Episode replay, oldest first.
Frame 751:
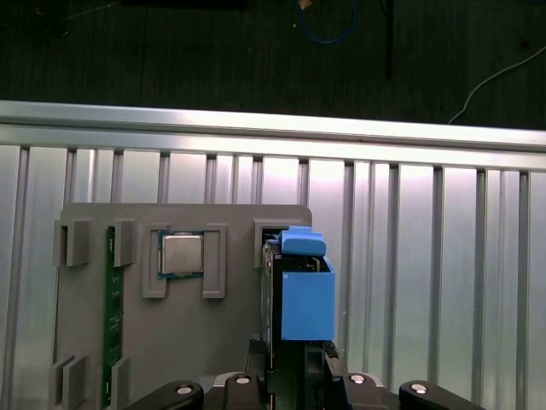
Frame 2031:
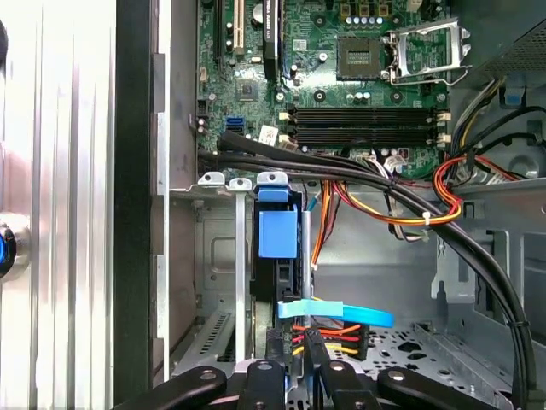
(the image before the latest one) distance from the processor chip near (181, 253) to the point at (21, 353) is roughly 15.9 centimetres
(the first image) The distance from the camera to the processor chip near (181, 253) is 26.6 centimetres.
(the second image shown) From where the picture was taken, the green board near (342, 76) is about 32.8 centimetres away.
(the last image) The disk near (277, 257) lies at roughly 18.8 centimetres from the camera.
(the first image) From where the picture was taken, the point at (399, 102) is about 114.1 centimetres away.
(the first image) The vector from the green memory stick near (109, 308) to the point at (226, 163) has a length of 14.5 centimetres.
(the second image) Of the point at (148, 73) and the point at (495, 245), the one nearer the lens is the point at (148, 73).
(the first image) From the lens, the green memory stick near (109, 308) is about 25.0 centimetres away.
